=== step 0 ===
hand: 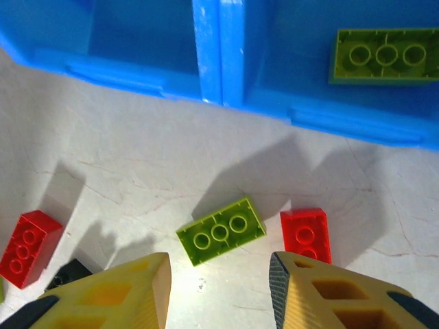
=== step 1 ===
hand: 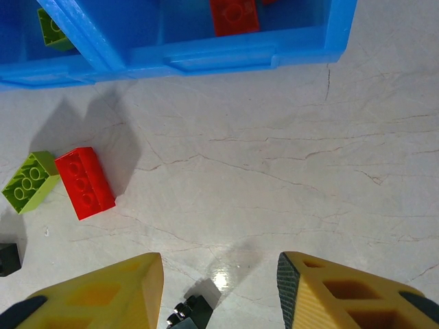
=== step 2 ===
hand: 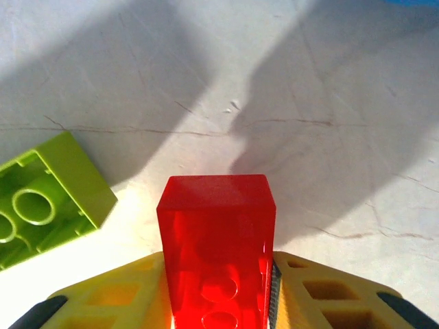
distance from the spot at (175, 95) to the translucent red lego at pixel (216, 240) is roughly 2 inches
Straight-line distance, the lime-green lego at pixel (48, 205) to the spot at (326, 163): 4 inches.
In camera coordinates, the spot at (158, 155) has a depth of 4 inches.
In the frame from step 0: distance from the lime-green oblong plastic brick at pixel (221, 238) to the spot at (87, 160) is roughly 6 inches
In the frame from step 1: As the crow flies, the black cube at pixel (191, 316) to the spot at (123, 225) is 4 inches.
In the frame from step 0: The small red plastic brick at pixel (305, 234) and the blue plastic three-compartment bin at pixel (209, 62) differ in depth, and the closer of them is the blue plastic three-compartment bin.
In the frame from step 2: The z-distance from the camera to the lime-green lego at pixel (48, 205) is 4 inches.
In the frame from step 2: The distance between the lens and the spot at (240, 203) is 3 inches.
